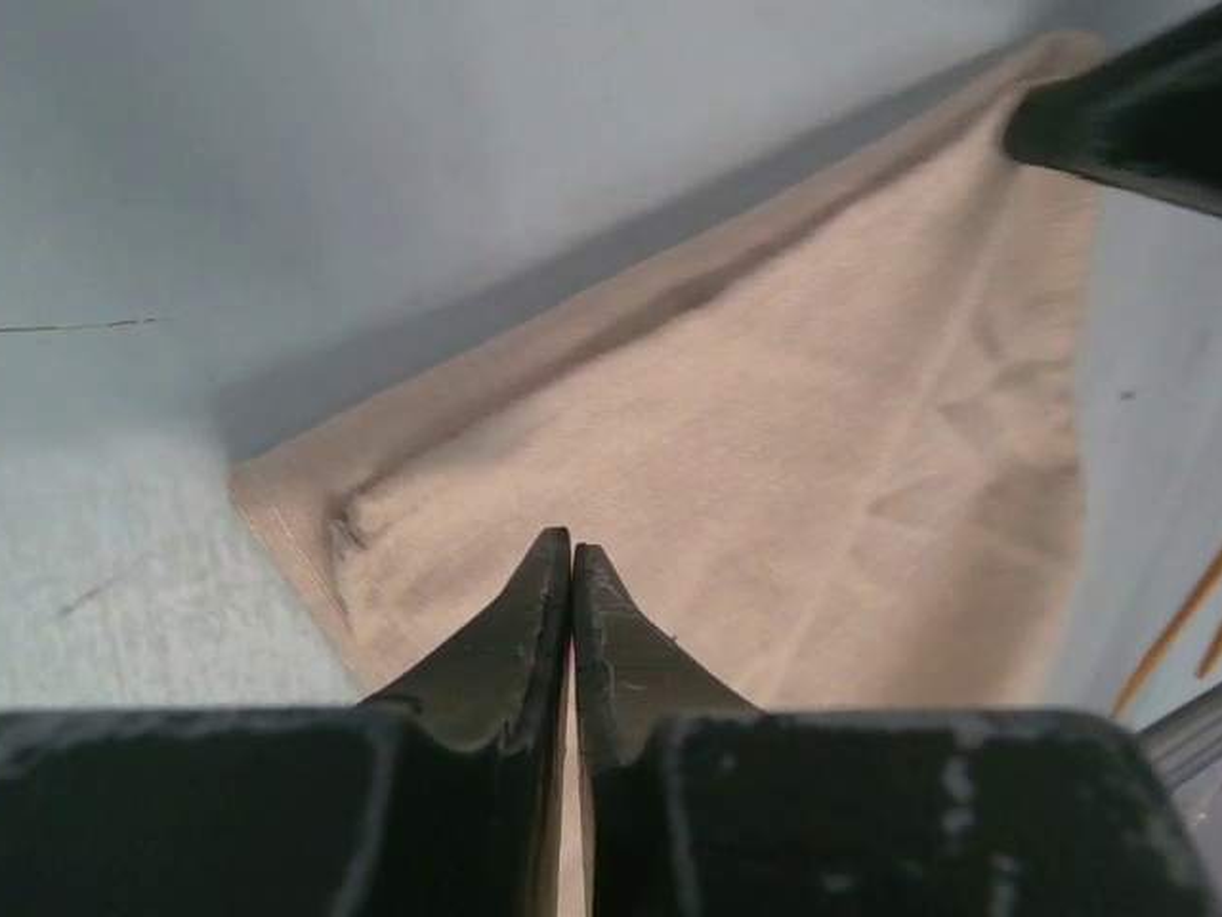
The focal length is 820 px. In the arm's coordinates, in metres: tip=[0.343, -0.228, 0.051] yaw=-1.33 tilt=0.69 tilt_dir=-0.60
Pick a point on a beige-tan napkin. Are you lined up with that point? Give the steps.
Beige-tan napkin: pixel (781, 415)
Spot straight below the gripper: (499, 500)
Gap right in the image ≈ 0.081 m
Gap up in the image ≈ 0.001 m
Image right, in the arm's axes = (cos(yaw), sin(yaw)) = (cos(-1.33), sin(-1.33)) = (0.238, -0.971)
Image up, in the arm's axes = (-sin(yaw), cos(yaw)) = (0.971, 0.238)
Move = gap right × image right + gap up × image up = 0.081 × (0.238, -0.971) + 0.001 × (0.971, 0.238) = (0.020, -0.078) m
Goal = tip + move = (0.343, -0.228) + (0.020, -0.078) = (0.363, -0.306) m
Length of the move = √(0.020² + (-0.078)²) = 0.081 m
Lined up (within 0.02 m)? 0.081 ≥ 0.02, so no
